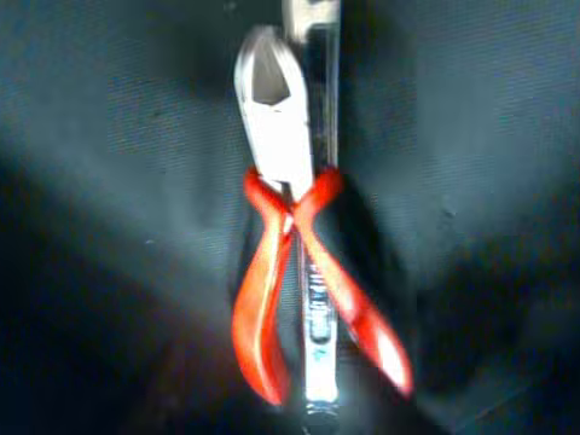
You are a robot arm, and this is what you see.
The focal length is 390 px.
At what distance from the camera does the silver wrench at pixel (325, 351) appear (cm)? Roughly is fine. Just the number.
12
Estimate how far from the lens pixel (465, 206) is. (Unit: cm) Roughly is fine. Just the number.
10
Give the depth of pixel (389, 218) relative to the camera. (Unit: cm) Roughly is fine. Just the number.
11
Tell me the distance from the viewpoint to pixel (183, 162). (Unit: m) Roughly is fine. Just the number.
0.11
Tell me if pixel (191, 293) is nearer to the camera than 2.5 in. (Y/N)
N
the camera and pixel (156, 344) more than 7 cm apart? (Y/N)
Y
